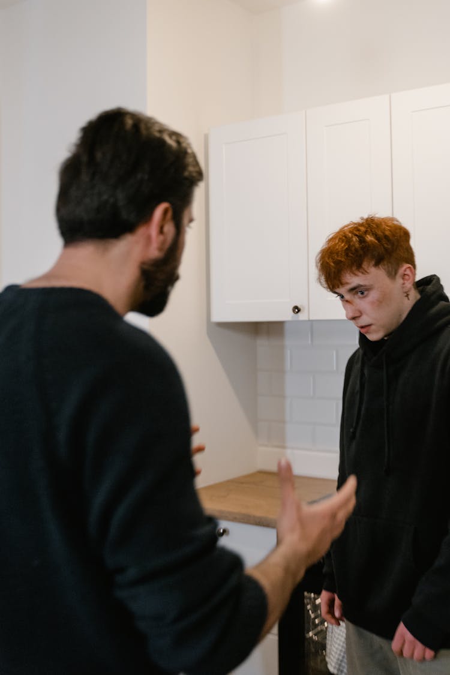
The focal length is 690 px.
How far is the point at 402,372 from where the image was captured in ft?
5.28

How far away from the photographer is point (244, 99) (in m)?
2.96

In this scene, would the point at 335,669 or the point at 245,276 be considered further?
the point at 245,276

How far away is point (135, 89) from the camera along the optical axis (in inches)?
97.6

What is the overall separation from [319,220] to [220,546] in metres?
1.73

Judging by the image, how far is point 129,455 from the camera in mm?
761

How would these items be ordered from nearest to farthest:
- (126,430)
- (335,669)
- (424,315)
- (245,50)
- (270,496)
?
(126,430), (424,315), (335,669), (270,496), (245,50)

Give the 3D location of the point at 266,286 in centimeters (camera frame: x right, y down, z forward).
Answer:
(15, -19, 257)

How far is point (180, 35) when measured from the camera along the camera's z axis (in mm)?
2600

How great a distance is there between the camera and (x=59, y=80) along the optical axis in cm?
270

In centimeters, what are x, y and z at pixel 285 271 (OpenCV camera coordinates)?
(22, -24, 252)

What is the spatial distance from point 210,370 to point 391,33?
1.49m

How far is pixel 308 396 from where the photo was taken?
2.86m

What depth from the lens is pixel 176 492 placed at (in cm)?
78

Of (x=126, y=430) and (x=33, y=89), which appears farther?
(x=33, y=89)

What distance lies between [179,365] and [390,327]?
3.53 feet

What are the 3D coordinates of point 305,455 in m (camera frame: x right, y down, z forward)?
(0.33, 0.49, 2.85)

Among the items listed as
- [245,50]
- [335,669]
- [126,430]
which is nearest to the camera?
[126,430]

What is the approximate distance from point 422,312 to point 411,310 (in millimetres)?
26

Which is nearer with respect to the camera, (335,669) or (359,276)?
(359,276)

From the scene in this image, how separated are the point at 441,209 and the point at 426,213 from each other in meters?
0.05

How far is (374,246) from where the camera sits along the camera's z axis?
64.1 inches

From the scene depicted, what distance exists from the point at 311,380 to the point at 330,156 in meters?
0.92
